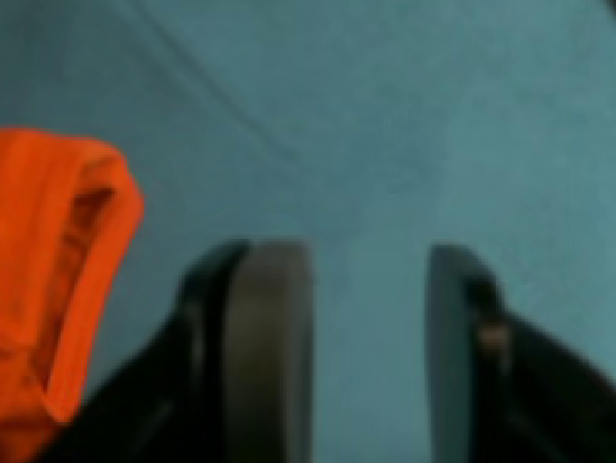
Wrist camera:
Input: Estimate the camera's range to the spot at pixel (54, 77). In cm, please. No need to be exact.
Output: 24 cm.
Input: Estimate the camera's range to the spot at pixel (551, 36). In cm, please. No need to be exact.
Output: 26 cm.
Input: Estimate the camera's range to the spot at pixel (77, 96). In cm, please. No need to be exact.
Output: 24 cm.
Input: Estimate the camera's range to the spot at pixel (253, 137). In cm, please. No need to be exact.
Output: 24 cm.
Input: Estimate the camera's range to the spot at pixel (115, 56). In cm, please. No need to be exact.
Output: 24 cm.
